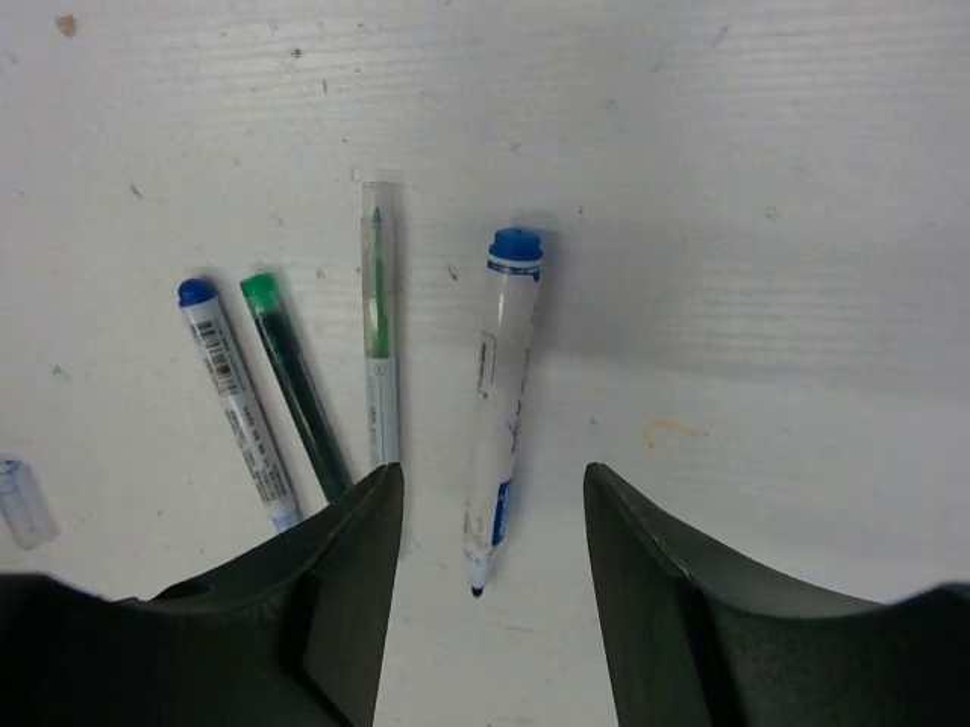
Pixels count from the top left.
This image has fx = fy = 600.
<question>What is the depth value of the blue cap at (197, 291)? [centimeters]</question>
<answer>Somewhere near 19.1 cm.</answer>
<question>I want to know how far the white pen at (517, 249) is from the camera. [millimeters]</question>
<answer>About 160 mm.</answer>
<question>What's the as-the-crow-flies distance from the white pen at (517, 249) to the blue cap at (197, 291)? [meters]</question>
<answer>I'd say 0.106 m.</answer>
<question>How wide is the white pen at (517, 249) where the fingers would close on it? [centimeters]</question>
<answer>It's about 1.4 cm across.</answer>
